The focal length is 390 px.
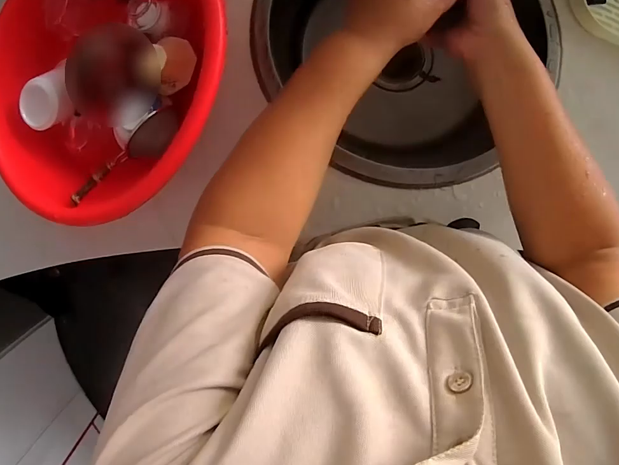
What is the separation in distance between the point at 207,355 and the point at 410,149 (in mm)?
425

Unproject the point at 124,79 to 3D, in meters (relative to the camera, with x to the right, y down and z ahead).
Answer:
(-0.185, -0.148, 0.335)

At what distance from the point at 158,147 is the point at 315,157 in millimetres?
175

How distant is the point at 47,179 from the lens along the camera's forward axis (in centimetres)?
34.6

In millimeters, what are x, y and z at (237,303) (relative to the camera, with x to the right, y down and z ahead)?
(-43, 42, 228)

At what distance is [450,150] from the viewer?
52.1 centimetres

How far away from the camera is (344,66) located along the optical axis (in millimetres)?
280

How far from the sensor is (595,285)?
0.23 m

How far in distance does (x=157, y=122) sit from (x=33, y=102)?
16.0 centimetres

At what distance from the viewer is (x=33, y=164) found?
34.6cm

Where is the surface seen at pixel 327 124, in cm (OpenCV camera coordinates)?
(1.3, -8.4, 29.7)

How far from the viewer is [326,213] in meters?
0.44

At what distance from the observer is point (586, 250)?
0.847 feet

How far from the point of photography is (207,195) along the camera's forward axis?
0.30 metres

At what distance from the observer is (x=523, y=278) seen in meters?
0.22
